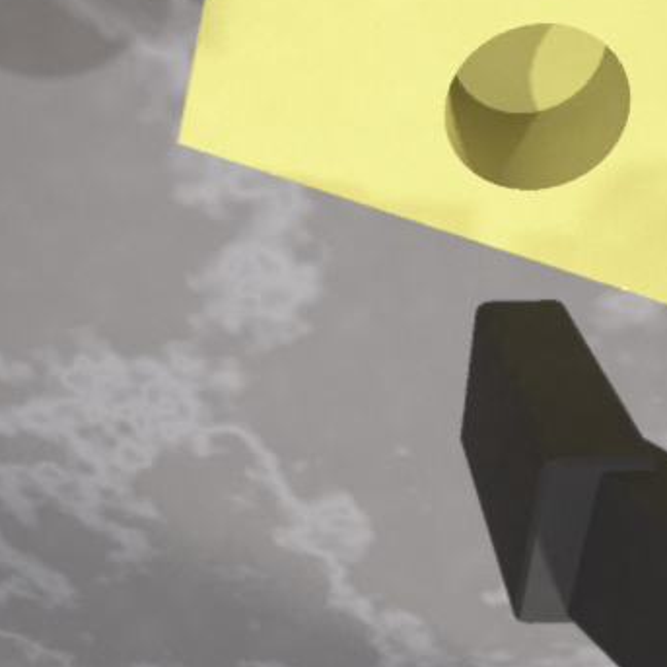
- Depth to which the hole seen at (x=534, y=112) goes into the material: 0.03 m
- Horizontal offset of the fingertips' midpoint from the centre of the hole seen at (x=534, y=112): 0.04 m
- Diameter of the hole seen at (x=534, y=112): 0.03 m
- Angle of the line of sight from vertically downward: 40 degrees
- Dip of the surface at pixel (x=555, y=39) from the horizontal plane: 0 degrees
